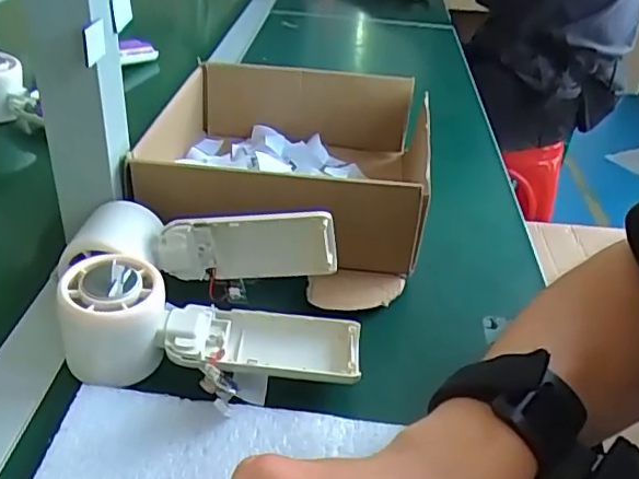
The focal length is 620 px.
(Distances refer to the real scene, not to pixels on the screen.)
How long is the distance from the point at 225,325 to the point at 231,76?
0.981 feet

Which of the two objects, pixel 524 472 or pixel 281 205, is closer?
pixel 524 472

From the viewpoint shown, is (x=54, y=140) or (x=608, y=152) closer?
(x=54, y=140)

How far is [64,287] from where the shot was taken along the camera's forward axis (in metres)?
0.32

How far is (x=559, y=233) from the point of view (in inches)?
50.02

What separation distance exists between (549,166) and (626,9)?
0.35m

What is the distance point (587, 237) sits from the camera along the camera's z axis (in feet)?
4.16

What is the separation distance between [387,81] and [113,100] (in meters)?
0.26

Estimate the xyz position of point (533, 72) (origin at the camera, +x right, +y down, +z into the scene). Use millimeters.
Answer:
(415, -325, 1242)

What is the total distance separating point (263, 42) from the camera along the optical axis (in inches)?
41.19

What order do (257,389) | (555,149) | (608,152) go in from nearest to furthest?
(257,389)
(555,149)
(608,152)

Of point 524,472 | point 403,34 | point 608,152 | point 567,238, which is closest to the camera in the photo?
point 524,472

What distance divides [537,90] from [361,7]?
0.38 meters

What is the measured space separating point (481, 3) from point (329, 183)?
3.996 ft

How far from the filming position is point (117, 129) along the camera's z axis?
0.40 meters

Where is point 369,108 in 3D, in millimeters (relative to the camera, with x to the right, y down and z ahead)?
(47, -125, 598)

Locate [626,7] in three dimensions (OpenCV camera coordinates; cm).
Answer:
(58.2, -44.2, 122.6)

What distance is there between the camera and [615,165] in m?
2.35

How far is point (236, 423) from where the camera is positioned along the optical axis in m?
0.31

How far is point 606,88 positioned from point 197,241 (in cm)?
116.5

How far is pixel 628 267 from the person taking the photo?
1.158ft

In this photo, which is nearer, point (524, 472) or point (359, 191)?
point (524, 472)

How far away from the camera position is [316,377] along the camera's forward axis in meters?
0.34
